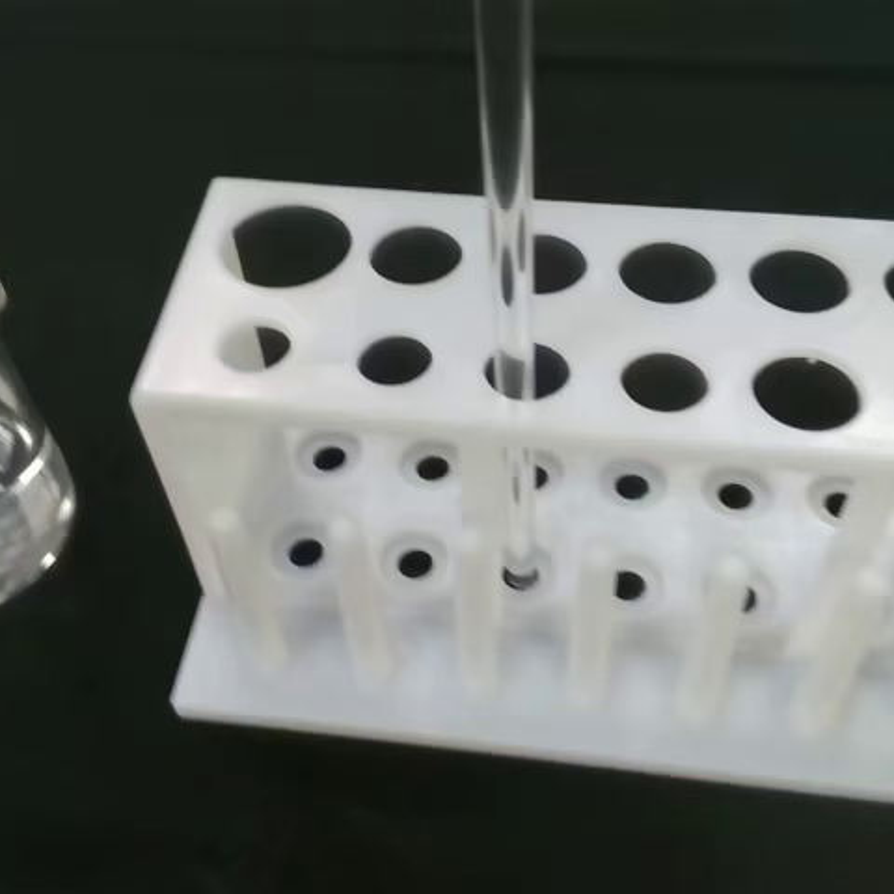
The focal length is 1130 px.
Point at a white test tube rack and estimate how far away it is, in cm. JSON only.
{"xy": [777, 436], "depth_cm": 22.4}
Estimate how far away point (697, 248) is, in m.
0.259
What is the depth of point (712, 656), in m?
0.256
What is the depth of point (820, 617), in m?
0.260
